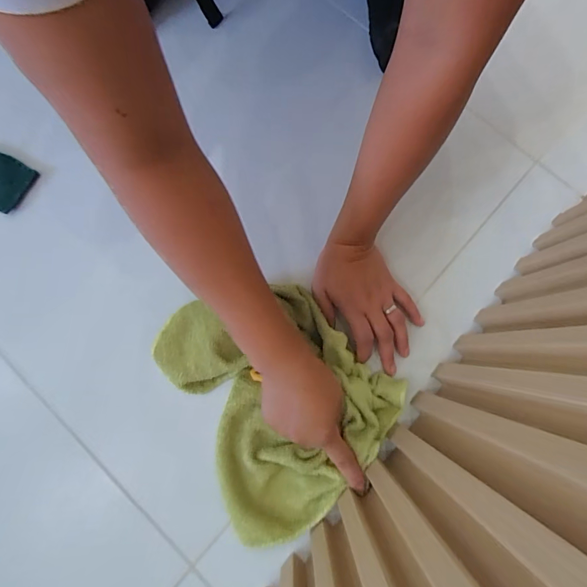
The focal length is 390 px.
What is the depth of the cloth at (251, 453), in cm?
40.3
